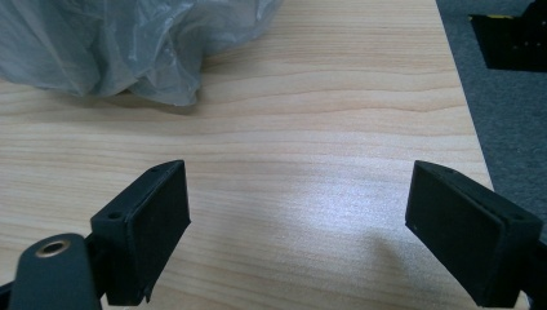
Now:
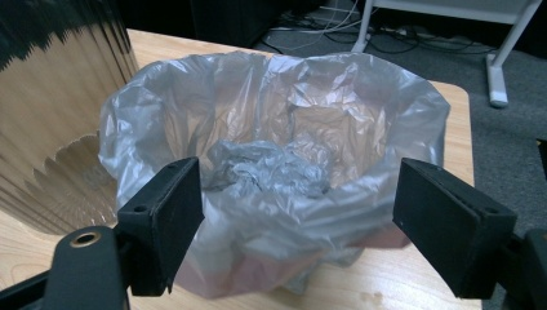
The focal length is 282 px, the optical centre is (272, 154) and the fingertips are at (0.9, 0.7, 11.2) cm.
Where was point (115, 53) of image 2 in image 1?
out of view
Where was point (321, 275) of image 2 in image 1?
[226, 89]
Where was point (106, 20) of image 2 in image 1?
out of view
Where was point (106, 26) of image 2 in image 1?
out of view
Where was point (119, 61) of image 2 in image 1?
out of view
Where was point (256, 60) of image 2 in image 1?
out of view
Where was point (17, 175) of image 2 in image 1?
out of view
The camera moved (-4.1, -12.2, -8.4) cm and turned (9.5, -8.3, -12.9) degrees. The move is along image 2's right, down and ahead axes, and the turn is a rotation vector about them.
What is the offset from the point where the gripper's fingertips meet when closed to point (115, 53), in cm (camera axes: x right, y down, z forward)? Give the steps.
Same point in image 1: out of view, so can't triangulate
Estimated depth: about 25.1 cm
Right of the camera: about -14.2 cm
Down from the camera: about -9.1 cm
From the fingertips = (right, down, depth) - fingertips = (-14.2, -9.1, 25.1) - (0.9, 0.7, 11.2) = (-15.1, -9.8, 13.9) cm
Between the fingers? no
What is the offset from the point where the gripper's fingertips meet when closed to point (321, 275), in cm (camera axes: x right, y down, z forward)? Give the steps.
Same point in image 1: (226, 89)
Lens distortion: small
Corrected for the turn = (226, 89) rotated by (-9.5, 8.3, 12.9) degrees = (278, 133)
Parallax in y = 133 - 275 = -142 px
Pixels from centre = 133 - 154 = -21 px
Depth = (focal length * move down - pixels from centre * move ahead) / parallax = (282 * (-12.2) - (-21) * (-8.4)) / (-142) = (-3440.4 - 176.4) / (-142) = -3616.8 / (-142) = 25.5 cm
Right of the camera = (x - centre x) * depth / focal length = (321 - 272) * 25.5 / 282 = 4.4 cm
Down from the camera = (y - centre y) * depth / focal length = (275 - 154) * 25.5 / 282 = 10.9 cm
From the fingertips = (right, down, depth) - fingertips = (4.4, 10.9, 25.5) - (0.9, 0.7, 11.2) = (3.5, 10.2, 14.3) cm
Between the fingers? no
